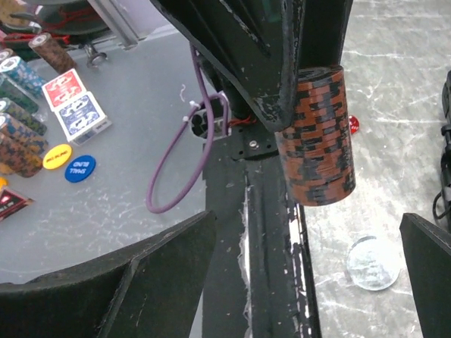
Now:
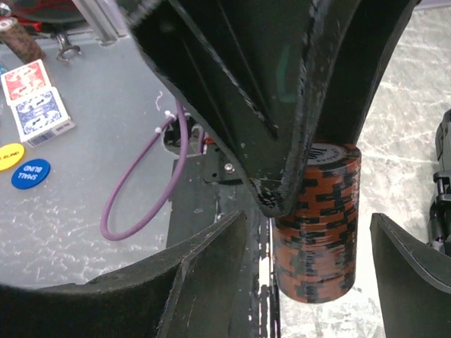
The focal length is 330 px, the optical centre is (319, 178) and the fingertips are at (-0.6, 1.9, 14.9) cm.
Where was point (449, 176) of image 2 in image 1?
out of view
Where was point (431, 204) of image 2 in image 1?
[441, 156]
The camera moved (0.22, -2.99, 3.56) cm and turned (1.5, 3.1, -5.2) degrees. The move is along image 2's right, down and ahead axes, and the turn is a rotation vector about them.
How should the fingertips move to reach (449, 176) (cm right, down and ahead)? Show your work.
In image 1: out of view, so can't triangulate
Depth by eye ≈ 32.5 cm
Right of the camera = (x − centre x) × depth / focal length = (449 − 319) × 32.5 / 330 = 12.8 cm
Down from the camera = (y − centre y) × depth / focal length = (176 − 178) × 32.5 / 330 = -0.2 cm
Offset = (right, down, depth) − fingertips = (12.8, -0.2, 32.5) − (-0.6, 1.9, 14.9) = (13.4, -2.1, 17.6) cm
Between the fingers? no
